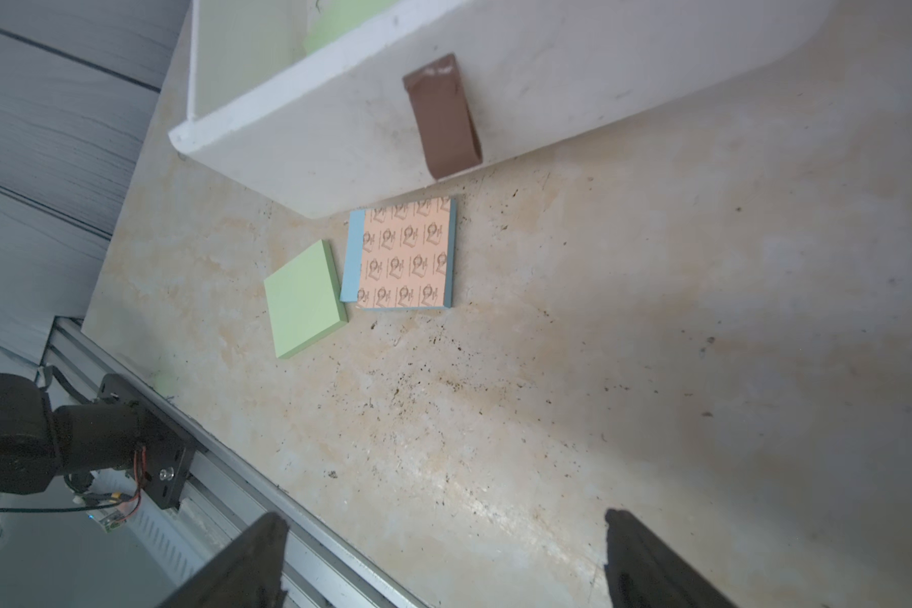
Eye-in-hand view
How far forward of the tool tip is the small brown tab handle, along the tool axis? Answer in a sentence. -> It's 7.8 cm.
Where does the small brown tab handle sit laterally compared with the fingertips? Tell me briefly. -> About 0.6 cm left.
